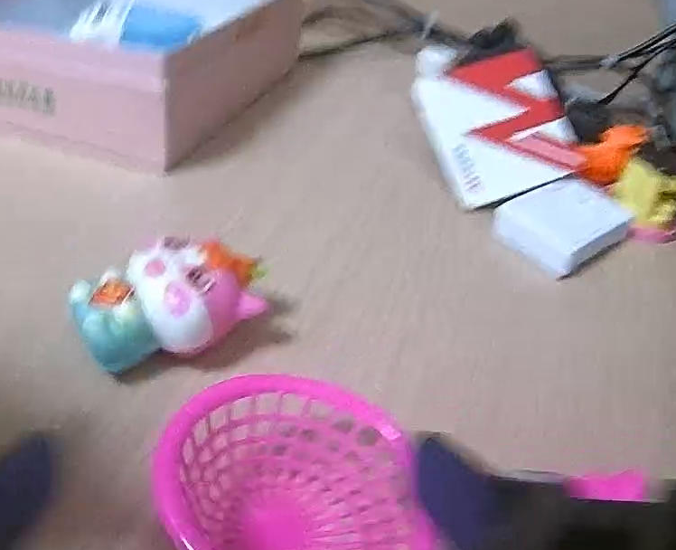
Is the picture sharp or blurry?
The picture is rather blurry, with soft edges on most objects.

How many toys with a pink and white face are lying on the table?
One

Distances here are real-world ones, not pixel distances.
How much is the distance from the point at (235, 474) to the point at (270, 315)?
It comes to 92 millimetres.

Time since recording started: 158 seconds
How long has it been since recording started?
158 seconds

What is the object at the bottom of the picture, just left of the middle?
It is a bright pink plastic basket with holes in its sides.

